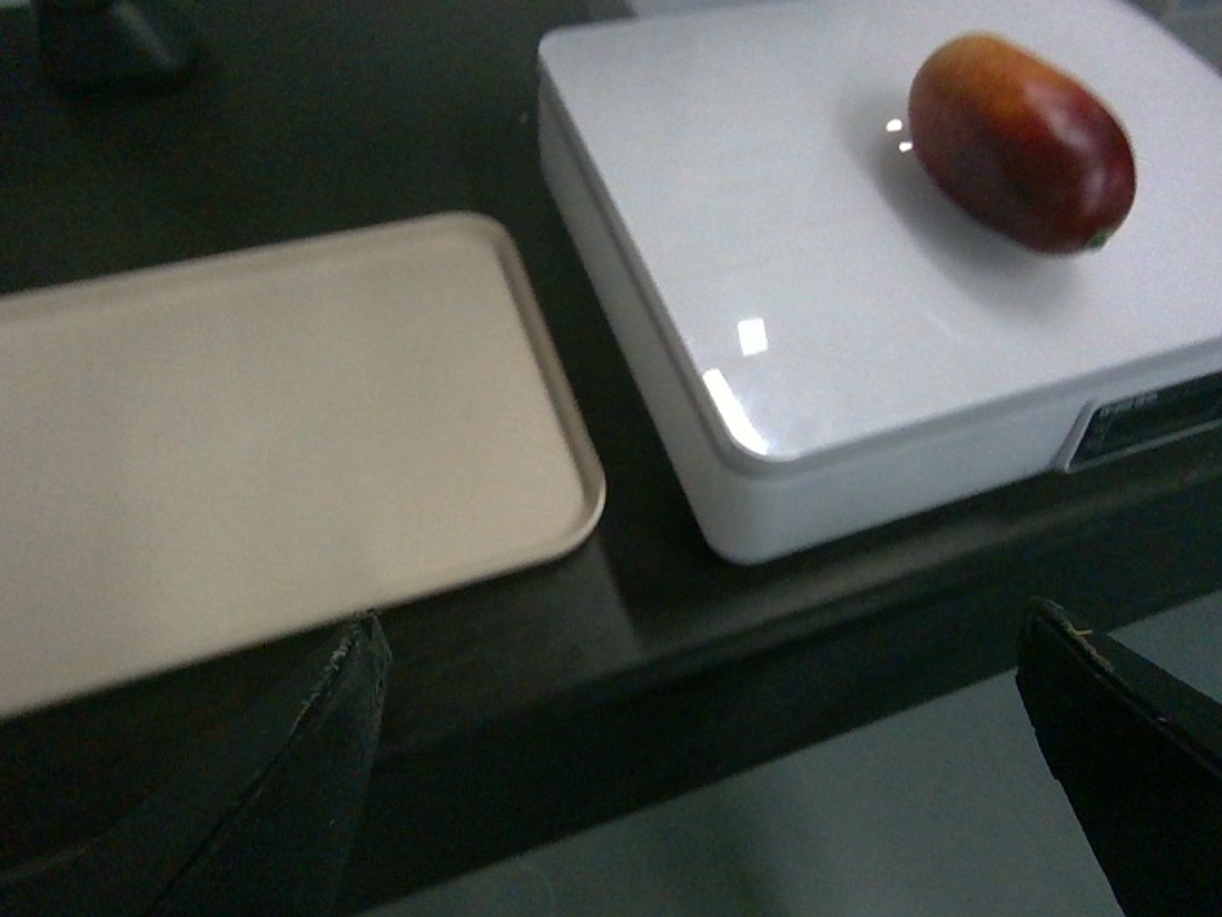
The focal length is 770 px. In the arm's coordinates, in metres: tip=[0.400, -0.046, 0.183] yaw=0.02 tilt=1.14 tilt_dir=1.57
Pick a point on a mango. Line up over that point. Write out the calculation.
Mango: at (1016, 142)
Going straight down, the gripper lands at: (637, 871)
Error right in the picture ~ 0.141 m
Error up in the picture ~ 0.223 m
Picture right, in the arm's axes = (cos(yaw), sin(yaw)) = (cos(0.02), sin(0.02)) = (1.000, 0.020)
Picture up, in the arm's axes = (-sin(yaw), cos(yaw)) = (-0.020, 1.000)
Move = error right * picture right + error up * picture up = 0.141 * (1.000, 0.020) + 0.223 * (-0.020, 1.000) = (0.137, 0.226) m
New position = tip + move = (0.400, -0.046) + (0.137, 0.226) = (0.537, 0.180) m
Length of the move = sqrt(0.137**2 + 0.226**2) = 0.264 m
Already lined up (within 0.02 m)? 0.264 >= 0.02, so no
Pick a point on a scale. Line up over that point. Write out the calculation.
Scale: at (854, 362)
Going straight down, the gripper lands at: (637, 871)
Error right in the picture ~ 0.082 m
Error up in the picture ~ 0.159 m
Picture right, in the arm's axes = (cos(yaw), sin(yaw)) = (cos(0.02), sin(0.02)) = (1.000, 0.020)
Picture up, in the arm's axes = (-sin(yaw), cos(yaw)) = (-0.020, 1.000)
Move = error right * picture right + error up * picture up = 0.082 * (1.000, 0.020) + 0.159 * (-0.020, 1.000) = (0.079, 0.161) m
New position = tip + move = (0.400, -0.046) + (0.079, 0.161) = (0.479, 0.115) m
Length of the move = sqrt(0.079**2 + 0.161**2) = 0.179 m
Already lined up (within 0.02 m)? 0.179 >= 0.02, so no
